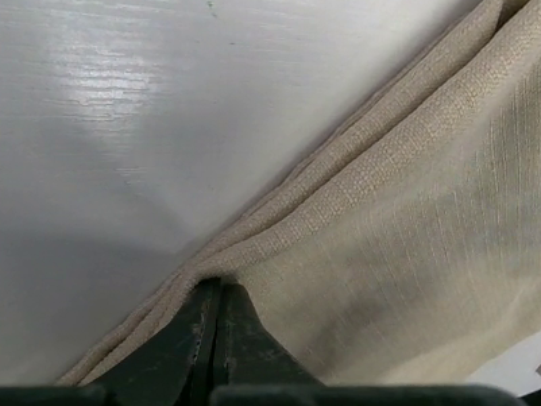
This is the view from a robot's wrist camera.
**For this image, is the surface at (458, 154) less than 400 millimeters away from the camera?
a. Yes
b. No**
a

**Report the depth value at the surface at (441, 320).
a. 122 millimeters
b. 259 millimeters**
b

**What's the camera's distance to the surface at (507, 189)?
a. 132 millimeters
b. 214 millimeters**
b

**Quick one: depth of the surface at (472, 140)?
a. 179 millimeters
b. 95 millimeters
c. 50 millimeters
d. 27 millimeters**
a

